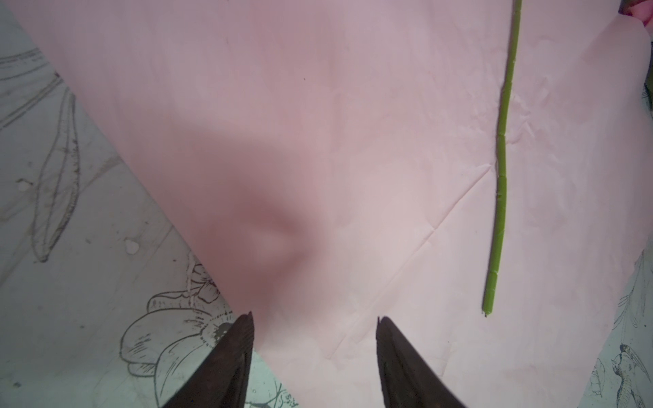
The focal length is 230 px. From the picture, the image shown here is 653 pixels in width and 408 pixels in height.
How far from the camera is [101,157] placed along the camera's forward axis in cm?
10.2

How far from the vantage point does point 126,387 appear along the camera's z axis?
0.340 ft

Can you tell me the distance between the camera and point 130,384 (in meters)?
0.104

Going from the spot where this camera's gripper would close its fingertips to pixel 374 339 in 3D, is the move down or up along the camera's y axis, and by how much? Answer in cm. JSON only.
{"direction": "down", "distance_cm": 3.5}

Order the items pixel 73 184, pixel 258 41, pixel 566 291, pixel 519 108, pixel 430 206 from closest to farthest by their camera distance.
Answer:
pixel 73 184
pixel 258 41
pixel 430 206
pixel 519 108
pixel 566 291

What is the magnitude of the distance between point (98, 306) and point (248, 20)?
0.150 metres

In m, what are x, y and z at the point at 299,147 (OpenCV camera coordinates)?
(-0.008, -0.028, 0.134)

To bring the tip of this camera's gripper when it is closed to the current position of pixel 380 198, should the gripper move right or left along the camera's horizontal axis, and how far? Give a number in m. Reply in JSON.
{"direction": "right", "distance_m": 0.045}

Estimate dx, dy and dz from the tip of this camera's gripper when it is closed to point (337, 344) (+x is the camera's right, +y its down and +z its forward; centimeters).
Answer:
(1.6, 3.3, 4.7)

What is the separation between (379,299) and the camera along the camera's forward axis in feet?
0.498

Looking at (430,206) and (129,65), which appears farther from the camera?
(430,206)

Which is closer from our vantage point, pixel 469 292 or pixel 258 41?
pixel 258 41

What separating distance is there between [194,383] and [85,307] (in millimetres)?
76

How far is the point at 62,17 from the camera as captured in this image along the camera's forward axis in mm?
98

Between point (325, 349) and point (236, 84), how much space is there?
5.93 inches

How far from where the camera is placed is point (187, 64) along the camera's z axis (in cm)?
11.4

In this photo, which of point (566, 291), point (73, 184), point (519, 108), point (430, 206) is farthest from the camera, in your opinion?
point (566, 291)

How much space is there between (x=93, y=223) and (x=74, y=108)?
0.155 feet

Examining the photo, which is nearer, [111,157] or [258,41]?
[111,157]

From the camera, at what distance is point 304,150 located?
135 millimetres

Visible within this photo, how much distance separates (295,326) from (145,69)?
146mm

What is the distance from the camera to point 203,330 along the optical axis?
0.115 meters

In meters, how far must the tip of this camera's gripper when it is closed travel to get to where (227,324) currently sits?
0.052

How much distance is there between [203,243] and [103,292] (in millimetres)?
44

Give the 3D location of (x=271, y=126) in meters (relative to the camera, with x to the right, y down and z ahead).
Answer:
(-0.023, -0.038, 0.128)

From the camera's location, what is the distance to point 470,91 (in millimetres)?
188

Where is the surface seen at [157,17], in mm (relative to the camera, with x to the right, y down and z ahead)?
(-75, -82, 110)
